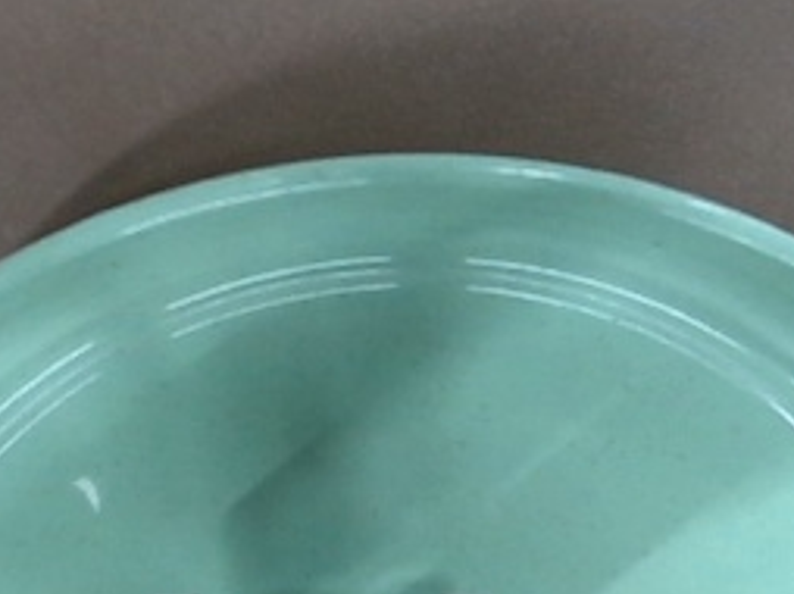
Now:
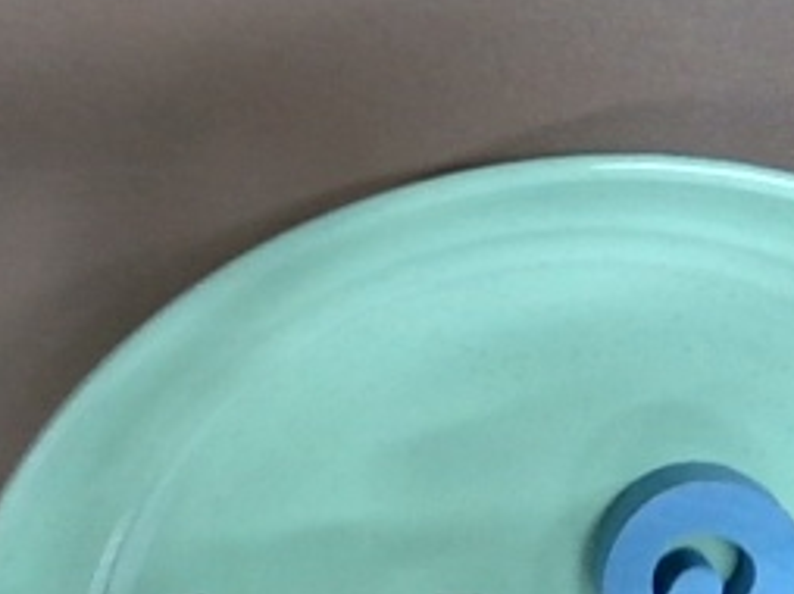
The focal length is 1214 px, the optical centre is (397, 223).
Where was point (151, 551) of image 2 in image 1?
out of view
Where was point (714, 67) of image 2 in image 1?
[200, 66]
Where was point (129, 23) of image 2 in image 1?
out of view
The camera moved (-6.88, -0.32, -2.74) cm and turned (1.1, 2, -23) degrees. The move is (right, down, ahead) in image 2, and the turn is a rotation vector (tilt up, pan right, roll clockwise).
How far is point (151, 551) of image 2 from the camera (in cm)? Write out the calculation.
In image 1: out of view, so can't triangulate
Depth by eye ≈ 19.3 cm
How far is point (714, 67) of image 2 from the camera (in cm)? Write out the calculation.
In image 1: (200, 66)
Lens distortion: small
Without the rotation = (200, 66) rotated by (-1.1, -2, 23) degrees = (231, 15)
Disparity in x = 231 - 714 = -483 px
Pixels from centre = 231 - 397 = -166 px
Depth = (focal length × move right - pixels from centre × move ahead) / disparity = (1214 × (-6.88) - (-166) × (-2.74)) / (-483) = (-8352.32 - 454.84) / (-483) = -8807.16 / (-483) = 18.2 cm
